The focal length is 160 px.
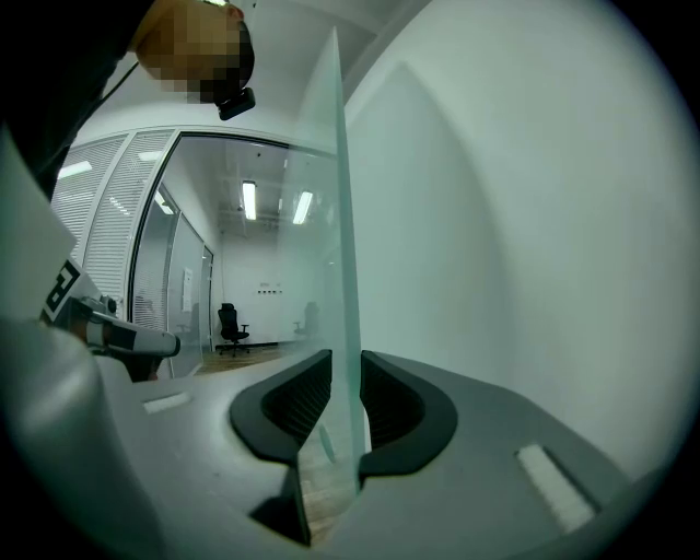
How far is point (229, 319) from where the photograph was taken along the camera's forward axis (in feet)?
9.006

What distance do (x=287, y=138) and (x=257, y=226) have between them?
3044mm

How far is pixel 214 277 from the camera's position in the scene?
2878 millimetres

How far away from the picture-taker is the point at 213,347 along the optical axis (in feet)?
8.454

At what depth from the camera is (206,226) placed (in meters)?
2.187

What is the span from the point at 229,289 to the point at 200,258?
1129mm

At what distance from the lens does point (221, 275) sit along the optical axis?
2.977 metres

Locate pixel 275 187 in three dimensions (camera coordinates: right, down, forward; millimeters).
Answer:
(-1340, -1550, 2581)

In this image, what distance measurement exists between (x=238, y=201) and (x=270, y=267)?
1534 mm

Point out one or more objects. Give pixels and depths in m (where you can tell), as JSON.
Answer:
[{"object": "glass pane", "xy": [341, 273]}, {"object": "office chair", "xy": [230, 325], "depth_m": 2.739}]

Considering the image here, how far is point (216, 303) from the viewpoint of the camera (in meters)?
2.829

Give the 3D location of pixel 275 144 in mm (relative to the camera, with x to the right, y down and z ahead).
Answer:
(-512, -880, 890)

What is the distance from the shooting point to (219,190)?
7.554ft

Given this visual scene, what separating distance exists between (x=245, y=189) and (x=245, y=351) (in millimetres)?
2927

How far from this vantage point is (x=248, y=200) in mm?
2084
